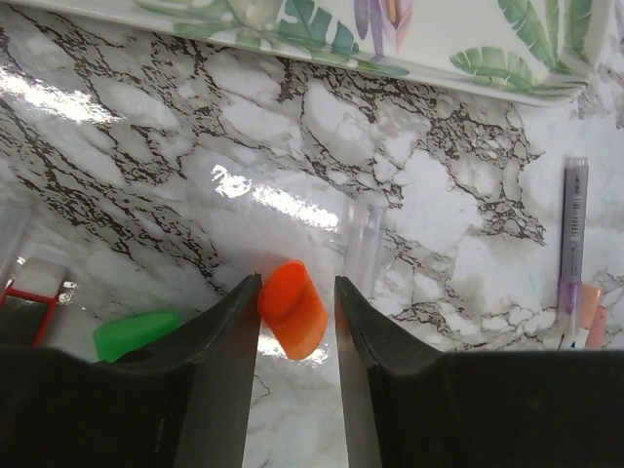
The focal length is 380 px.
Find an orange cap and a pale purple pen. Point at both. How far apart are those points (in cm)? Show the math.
Orange cap: pixel (291, 307), depth ≈ 13.6 cm
Pale purple pen: pixel (577, 168), depth ≈ 23.1 cm
Offset across the image ≈ 18.2 cm
Depth offset = 23.1 - 13.6 = 9.5 cm
Distance = √(offset across the image² + depth offset²) = √(18.2² + 9.5²) = 20.5 cm
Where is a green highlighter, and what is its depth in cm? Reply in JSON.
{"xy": [120, 336], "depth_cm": 12.1}
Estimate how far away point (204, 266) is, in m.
0.14
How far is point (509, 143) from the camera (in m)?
0.21
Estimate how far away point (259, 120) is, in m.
0.14
